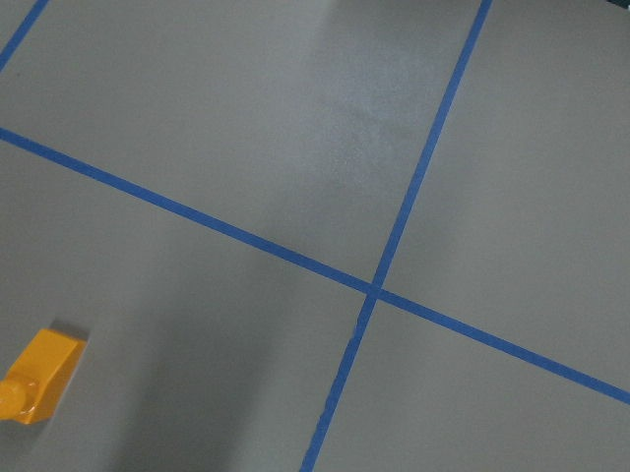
Estimate the camera's range to the orange trapezoid at (39, 376).
A. 9 centimetres
B. 66 centimetres
C. 34 centimetres
D. 17 centimetres
C
Estimate the camera's range to the spot at pixel (289, 455).
A. 25 centimetres
B. 37 centimetres
B
how far away is the spot at pixel (182, 391) from the camera in this shot
A. 9 centimetres
B. 19 centimetres
C. 38 centimetres
C
Has the spot at pixel (150, 89) got more than 20 centimetres of space between it and the camera?
A. No
B. Yes
B
